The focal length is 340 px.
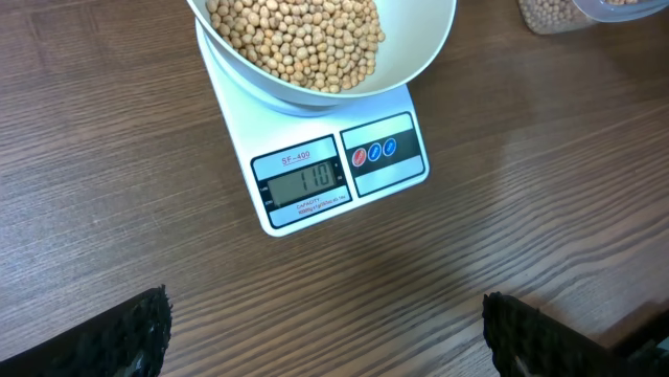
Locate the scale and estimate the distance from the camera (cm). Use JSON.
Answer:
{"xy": [392, 182], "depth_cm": 28.5}

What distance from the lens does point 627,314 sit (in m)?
0.374

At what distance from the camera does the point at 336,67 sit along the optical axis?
240mm

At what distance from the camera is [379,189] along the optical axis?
28.1 centimetres

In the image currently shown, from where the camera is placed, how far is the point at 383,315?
0.941 feet

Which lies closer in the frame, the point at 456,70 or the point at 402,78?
the point at 402,78

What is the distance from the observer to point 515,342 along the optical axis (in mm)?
85

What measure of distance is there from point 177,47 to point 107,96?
2.42 inches

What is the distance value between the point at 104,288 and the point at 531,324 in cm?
25.5

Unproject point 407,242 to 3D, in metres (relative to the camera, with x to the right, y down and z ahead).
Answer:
(0.063, 0.047, 0.299)

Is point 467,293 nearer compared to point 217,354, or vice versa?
point 217,354

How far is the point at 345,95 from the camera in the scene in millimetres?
181

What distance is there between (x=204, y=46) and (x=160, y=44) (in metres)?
0.041

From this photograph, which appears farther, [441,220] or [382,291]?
[441,220]

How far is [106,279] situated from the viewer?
9.02 inches

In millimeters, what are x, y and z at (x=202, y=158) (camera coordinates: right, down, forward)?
(-100, -23, 254)

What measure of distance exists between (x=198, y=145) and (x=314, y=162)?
8.8 centimetres

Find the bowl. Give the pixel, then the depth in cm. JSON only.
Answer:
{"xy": [423, 47], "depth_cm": 21.4}

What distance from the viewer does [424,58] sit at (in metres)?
0.203
